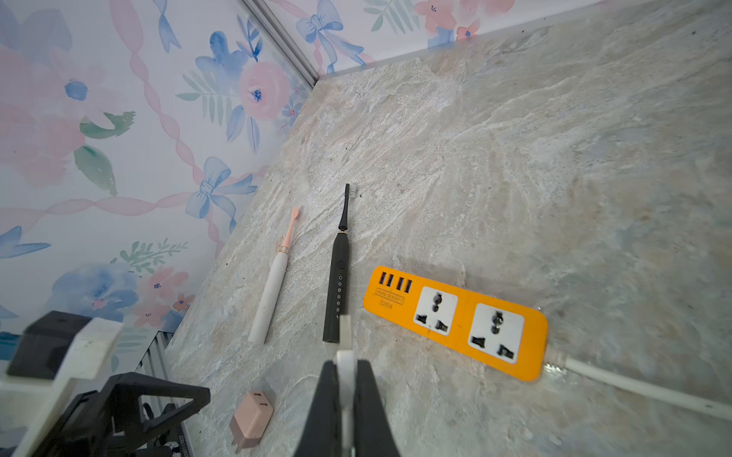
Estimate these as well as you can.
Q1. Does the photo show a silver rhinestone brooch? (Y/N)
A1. N.

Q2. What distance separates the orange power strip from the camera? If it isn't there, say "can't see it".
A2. 220 millimetres.

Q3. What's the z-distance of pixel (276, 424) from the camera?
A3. 321 millimetres.

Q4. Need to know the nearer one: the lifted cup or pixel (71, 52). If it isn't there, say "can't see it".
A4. can't see it

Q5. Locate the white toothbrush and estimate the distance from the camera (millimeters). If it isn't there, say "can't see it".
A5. (273, 293), 402 millimetres

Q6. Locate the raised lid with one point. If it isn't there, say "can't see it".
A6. can't see it

